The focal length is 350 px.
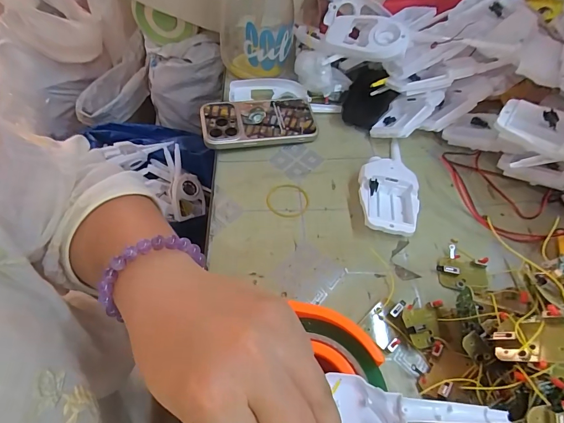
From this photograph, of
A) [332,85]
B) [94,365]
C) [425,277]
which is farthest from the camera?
[332,85]

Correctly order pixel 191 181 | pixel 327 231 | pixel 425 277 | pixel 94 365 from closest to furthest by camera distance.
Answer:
pixel 94 365
pixel 425 277
pixel 327 231
pixel 191 181

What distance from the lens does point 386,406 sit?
0.21m

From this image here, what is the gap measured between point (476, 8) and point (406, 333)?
42.6 cm

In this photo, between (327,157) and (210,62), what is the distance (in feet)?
1.22

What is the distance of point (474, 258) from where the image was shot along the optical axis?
0.35 m

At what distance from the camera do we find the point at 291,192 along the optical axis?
410 millimetres

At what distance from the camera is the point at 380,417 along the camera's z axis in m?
0.21

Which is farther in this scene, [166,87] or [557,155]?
[166,87]

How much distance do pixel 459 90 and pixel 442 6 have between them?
12.4cm

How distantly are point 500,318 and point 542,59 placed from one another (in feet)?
0.97

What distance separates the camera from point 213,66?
0.68 metres

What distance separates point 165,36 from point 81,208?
59.6cm

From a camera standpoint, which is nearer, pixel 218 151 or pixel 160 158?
pixel 218 151

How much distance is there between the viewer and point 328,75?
0.49 meters

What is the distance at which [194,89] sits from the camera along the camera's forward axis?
28.54 inches

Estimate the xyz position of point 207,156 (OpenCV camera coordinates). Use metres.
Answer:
(-0.144, -0.103, 0.658)

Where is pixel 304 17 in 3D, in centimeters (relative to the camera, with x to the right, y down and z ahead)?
(3.6, -32.3, 60.7)

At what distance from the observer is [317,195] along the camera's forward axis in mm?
405

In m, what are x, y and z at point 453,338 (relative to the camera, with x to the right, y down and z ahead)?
(0.146, 0.110, 0.305)

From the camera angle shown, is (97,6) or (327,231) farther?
(97,6)

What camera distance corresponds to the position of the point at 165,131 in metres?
0.76

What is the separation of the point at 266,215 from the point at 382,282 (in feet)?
0.46
